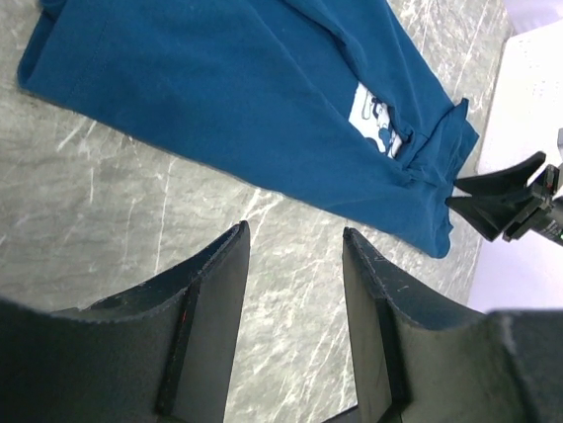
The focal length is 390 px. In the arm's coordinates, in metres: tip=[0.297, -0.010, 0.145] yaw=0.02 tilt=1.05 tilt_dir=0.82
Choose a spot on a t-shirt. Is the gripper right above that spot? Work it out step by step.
T-shirt: pixel (243, 77)
Spot straight below the gripper: (130, 186)
Gap right in the picture ≈ 0.086 m
Gap up in the picture ≈ 0.068 m
Picture right, in the arm's axes = (cos(yaw), sin(yaw)) = (cos(0.02), sin(0.02)) = (1.000, 0.020)
Picture up, in the arm's axes = (-sin(yaw), cos(yaw)) = (-0.020, 1.000)
Move = gap right × picture right + gap up × picture up = 0.086 × (1.000, 0.020) + 0.068 × (-0.020, 1.000) = (0.085, 0.070) m
Goal = tip + move = (0.297, -0.010) + (0.085, 0.070) = (0.382, 0.060) m
Length of the move = √(0.085² + 0.070²) = 0.110 m
Lined up (within 0.02 m)? 0.110 ≥ 0.02, so no
